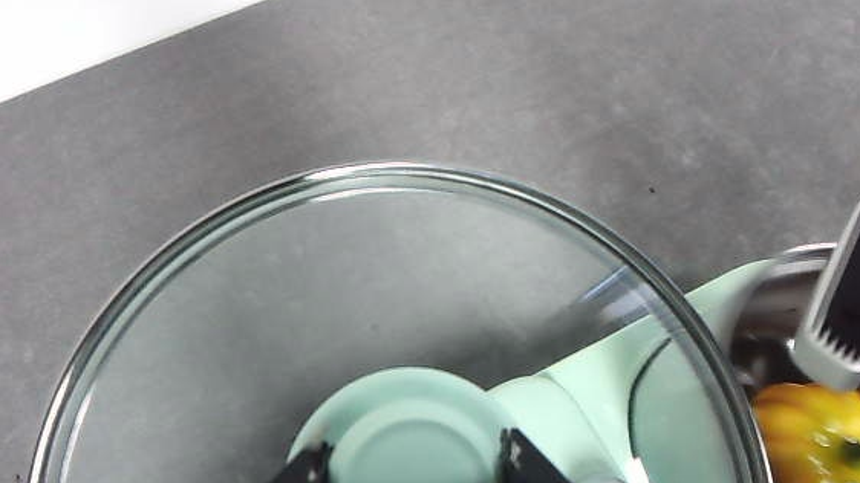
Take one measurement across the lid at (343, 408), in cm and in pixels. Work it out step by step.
Physical size ≈ 14.8 cm
Endpoints: (51, 408), (747, 408)
Size in pixels = 747 - 51 = 696 px
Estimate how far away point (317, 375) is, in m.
0.45
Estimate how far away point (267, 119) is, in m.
0.52
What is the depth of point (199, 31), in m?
0.56
